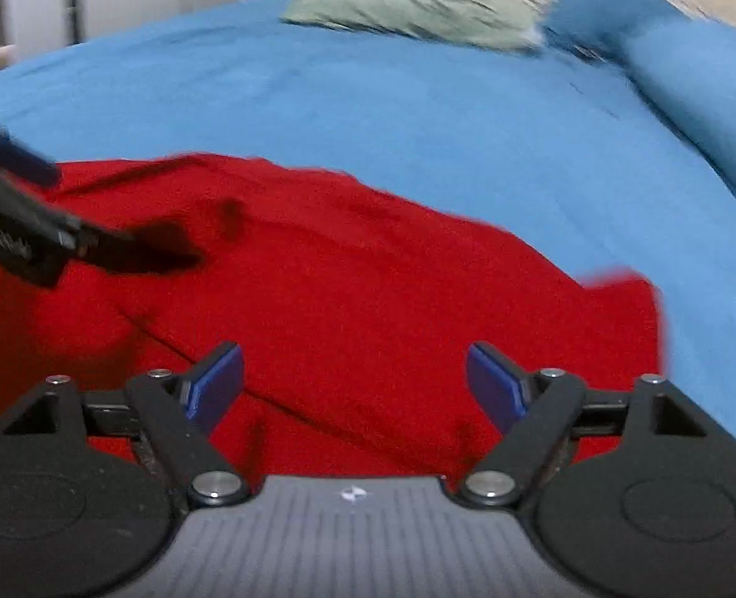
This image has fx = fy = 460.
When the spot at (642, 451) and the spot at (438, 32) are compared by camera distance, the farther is the spot at (438, 32).
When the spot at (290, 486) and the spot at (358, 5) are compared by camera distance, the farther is the spot at (358, 5).
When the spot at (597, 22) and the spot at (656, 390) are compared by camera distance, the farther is the spot at (597, 22).
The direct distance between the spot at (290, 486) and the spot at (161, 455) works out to 2.4 cm.
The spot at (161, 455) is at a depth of 6.9 cm.
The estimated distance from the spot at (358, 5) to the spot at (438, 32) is 20.9 cm.
